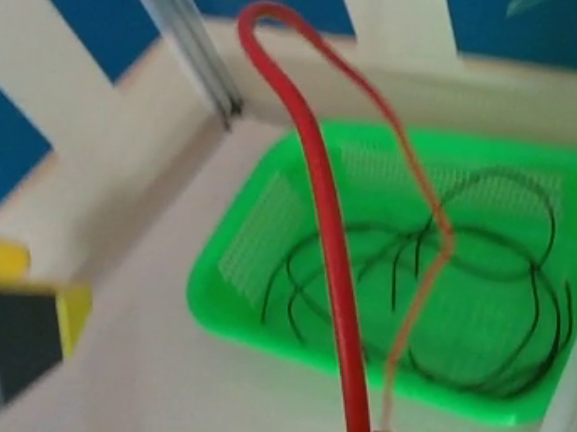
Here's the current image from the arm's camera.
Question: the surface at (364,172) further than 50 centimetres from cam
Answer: Yes.

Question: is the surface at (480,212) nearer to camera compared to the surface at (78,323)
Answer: No.

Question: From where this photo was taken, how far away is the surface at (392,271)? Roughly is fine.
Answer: 68 centimetres.

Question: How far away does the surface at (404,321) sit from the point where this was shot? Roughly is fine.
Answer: 63 centimetres.

